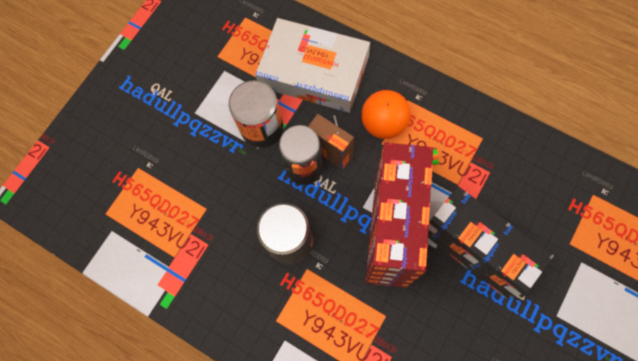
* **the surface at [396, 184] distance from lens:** 65.7 centimetres.
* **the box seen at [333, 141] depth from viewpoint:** 80.5 centimetres.
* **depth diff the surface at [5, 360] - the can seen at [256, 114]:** 90.4 centimetres.
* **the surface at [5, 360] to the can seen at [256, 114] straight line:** 145.1 centimetres.
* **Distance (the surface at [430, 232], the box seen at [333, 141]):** 20.1 centimetres.
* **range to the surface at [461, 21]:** 198.8 centimetres.
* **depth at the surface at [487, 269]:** 76.5 centimetres.
